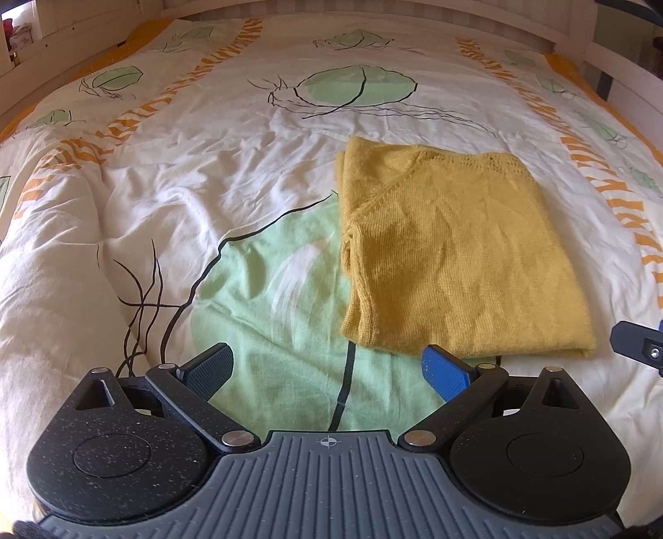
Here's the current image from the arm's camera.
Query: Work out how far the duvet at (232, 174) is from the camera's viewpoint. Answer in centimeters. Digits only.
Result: 30.0
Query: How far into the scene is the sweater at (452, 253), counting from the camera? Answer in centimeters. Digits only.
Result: 19.7
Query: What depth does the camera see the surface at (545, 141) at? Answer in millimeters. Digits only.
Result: 367
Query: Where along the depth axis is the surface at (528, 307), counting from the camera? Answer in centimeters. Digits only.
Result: 16.7
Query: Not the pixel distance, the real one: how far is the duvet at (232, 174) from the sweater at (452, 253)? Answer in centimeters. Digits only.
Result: 23.0
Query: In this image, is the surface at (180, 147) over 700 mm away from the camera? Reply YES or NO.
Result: NO.
